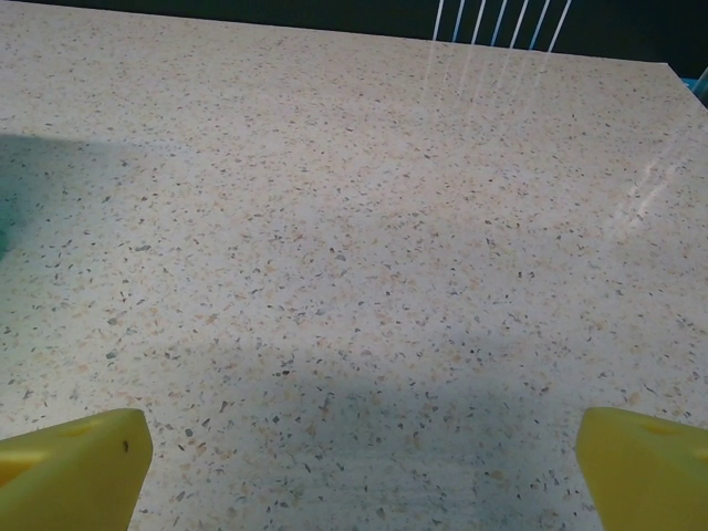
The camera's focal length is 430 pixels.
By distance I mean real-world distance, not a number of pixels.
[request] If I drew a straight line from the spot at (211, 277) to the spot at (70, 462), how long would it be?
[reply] around 148 millimeters
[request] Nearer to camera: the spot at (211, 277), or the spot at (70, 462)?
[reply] the spot at (70, 462)
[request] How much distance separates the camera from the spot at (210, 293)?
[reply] around 207 millimeters
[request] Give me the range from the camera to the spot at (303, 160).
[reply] around 277 millimeters
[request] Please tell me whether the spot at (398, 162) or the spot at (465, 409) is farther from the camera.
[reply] the spot at (398, 162)
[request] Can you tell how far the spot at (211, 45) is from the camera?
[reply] around 368 millimeters
